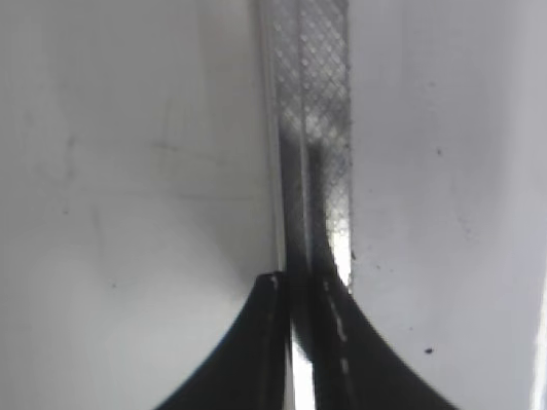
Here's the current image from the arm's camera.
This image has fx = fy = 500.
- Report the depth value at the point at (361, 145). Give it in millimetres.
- Depth: 104 millimetres.
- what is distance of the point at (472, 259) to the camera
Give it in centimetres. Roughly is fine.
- The point at (472, 259) sits about 12 centimetres away.
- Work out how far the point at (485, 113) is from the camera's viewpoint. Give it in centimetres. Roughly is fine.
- Close to 11 centimetres.
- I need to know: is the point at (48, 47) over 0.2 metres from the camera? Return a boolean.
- false
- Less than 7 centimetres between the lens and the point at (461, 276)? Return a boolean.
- false
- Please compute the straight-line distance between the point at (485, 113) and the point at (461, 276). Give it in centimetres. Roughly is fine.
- It's about 4 centimetres.
